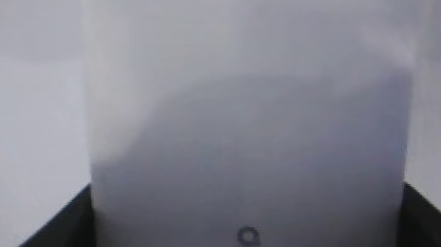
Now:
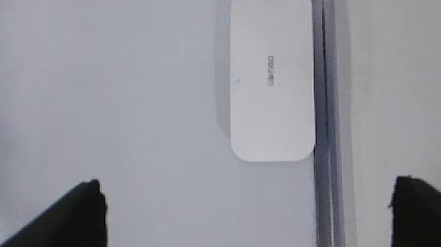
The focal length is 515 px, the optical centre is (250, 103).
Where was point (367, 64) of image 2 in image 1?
[435, 96]
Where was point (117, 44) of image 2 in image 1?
[83, 28]
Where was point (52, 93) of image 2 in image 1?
out of view
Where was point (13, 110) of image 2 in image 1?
out of view
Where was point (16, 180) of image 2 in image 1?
out of view
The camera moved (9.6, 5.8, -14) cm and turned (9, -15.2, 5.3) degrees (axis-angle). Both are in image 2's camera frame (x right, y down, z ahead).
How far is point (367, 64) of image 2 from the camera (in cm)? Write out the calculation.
In image 1: (435, 96)
Lens distortion: small
With the camera's turn undone = (435, 96) rotated by (-9, 15.2, -5.3) degrees = (615, 156)
Disparity in x = 615 - 367 = 248 px
Pixels from centre = 615 - 250 = 365 px
Depth = (focal length * move right - pixels from centre * move ahead) / disparity = (515 * 9.6 - 365 * (-14)) / 248 = (4944 - (-5110)) / 248 = 10054 / 248 = 40.5 cm
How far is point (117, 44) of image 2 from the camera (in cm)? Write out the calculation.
In image 1: (83, 28)
Lens distortion: small
With the camera's turn undone = (83, 28) rotated by (-9, 15.2, -5.3) degrees = (224, 120)
Disparity in x = 224 - 117 = 107 px
Pixels from centre = 224 - 250 = -26 px
Depth = (focal length * move right - pixels from centre * move ahead) / disparity = (515 * 9.6 - (-26) * (-14)) / 107 = (4944 - 364) / 107 = 4580 / 107 = 42.8 cm
